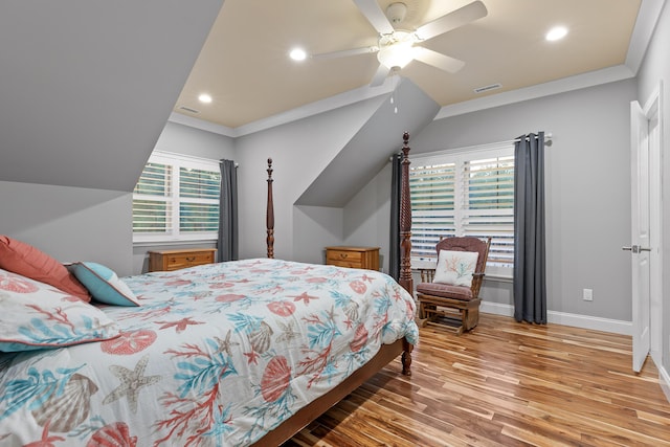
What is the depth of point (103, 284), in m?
1.51
